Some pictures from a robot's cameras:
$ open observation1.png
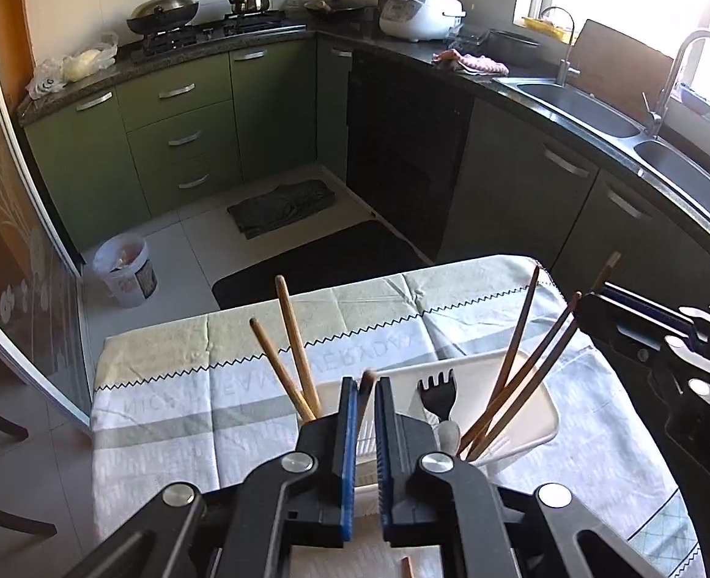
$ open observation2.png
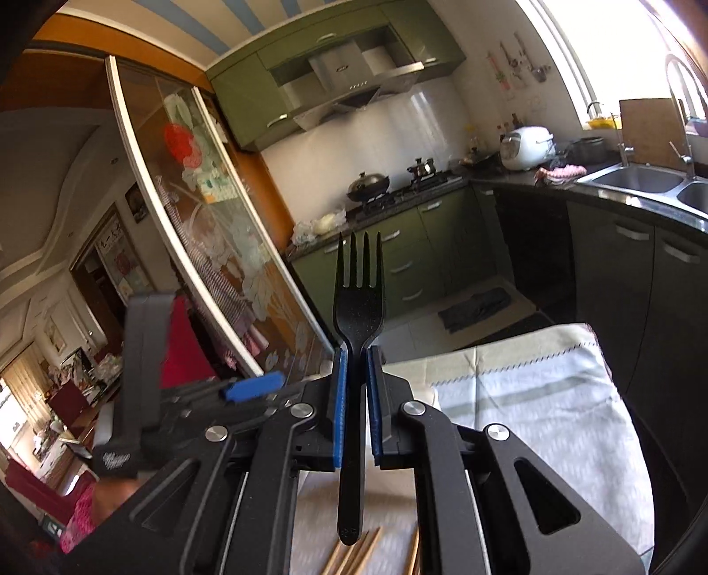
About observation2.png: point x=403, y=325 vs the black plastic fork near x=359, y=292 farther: Point x=403, y=325.
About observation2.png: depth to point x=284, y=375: 1213 mm.
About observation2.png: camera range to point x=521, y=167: 1091 mm.
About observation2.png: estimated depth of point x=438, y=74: 1541 mm.
